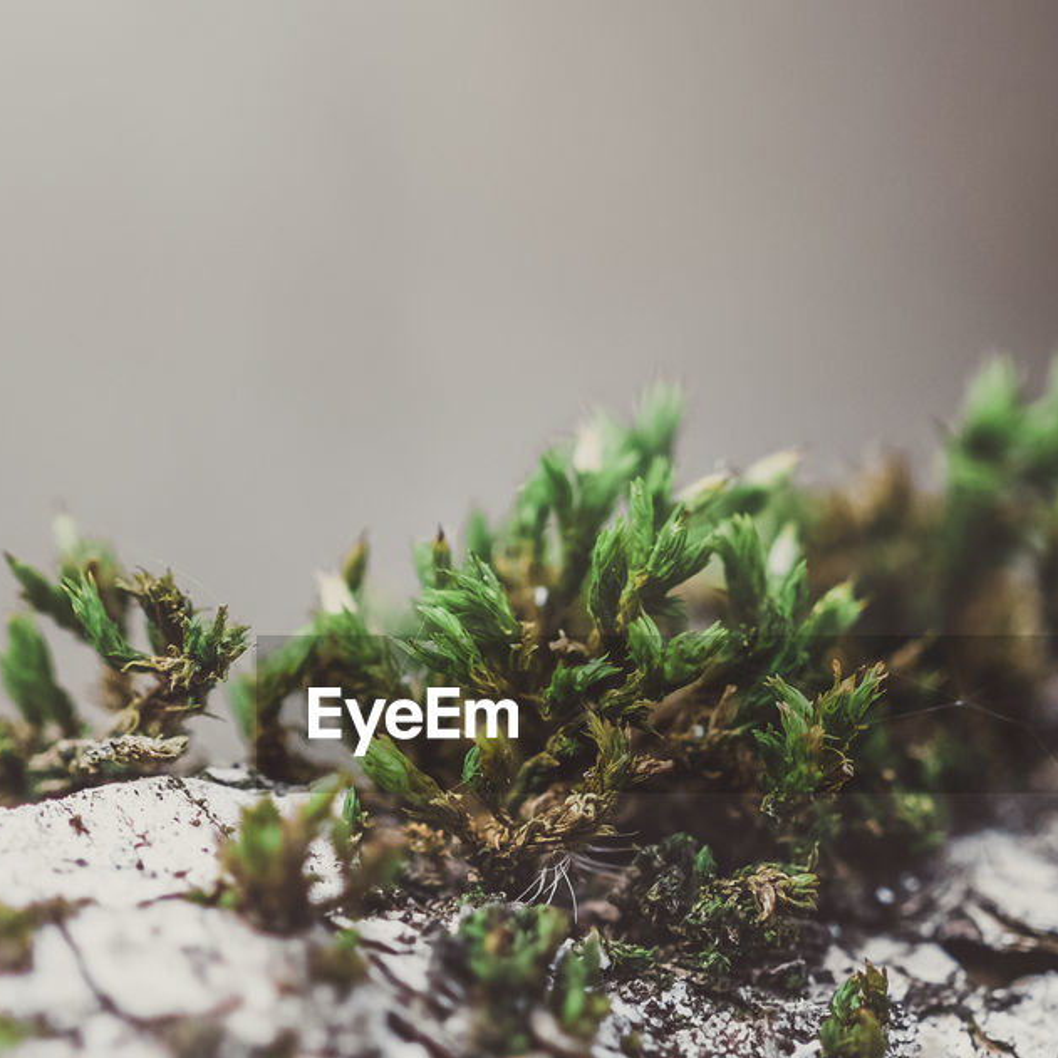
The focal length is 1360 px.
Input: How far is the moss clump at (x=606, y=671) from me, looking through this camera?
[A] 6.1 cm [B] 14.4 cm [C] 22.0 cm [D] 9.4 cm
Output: [A]
